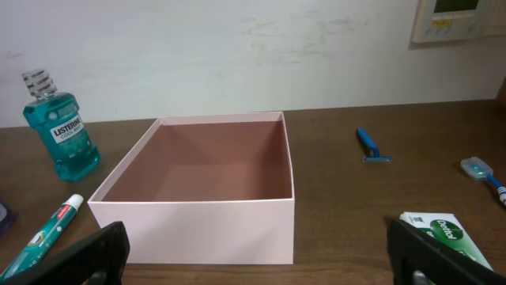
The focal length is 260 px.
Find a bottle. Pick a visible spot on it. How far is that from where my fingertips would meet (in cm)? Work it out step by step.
Where the fingertips would meet: at (250, 236), depth ≈ 9.5 cm
Bottle: at (51, 115), depth ≈ 38.2 cm
Forward = object depth - fingertip depth = 38.2 - 9.5 = 28.7 cm
Right of the fingertips ≈ -29.9 cm
Down from the fingertips ≈ -7.5 cm
Distance = √(forward² + right² + down²) = √(28.7² + (-29.9)² + (-7.5)²) = 42.1 cm
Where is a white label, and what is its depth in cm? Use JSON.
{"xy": [67, 130], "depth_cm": 40.2}
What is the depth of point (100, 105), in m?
0.63
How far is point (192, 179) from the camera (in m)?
0.41
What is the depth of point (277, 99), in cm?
61.5
